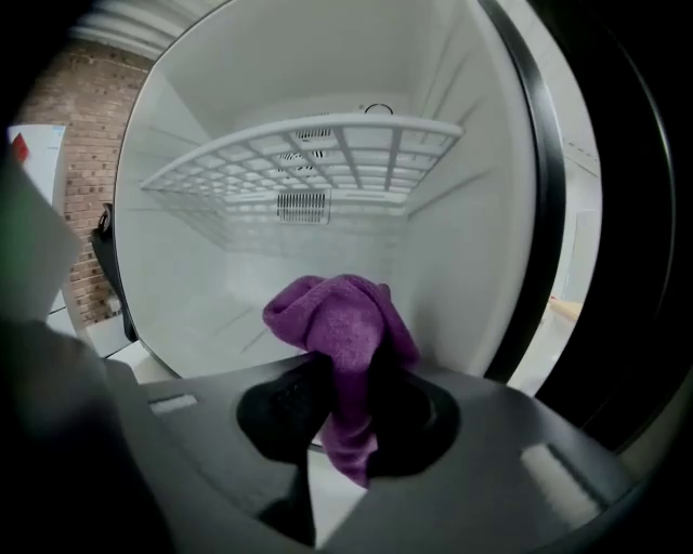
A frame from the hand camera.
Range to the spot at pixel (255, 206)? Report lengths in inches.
Around 10.6 inches.
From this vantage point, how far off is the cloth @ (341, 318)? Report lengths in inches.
About 3.4 inches from the camera.
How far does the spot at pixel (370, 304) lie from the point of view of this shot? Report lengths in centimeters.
9.2 centimeters, roughly.
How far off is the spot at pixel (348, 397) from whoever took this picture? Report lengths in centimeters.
The camera is 8.8 centimeters from the spot at pixel (348, 397).
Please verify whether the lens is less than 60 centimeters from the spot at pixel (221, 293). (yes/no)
Yes
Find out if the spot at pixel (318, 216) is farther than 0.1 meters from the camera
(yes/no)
Yes
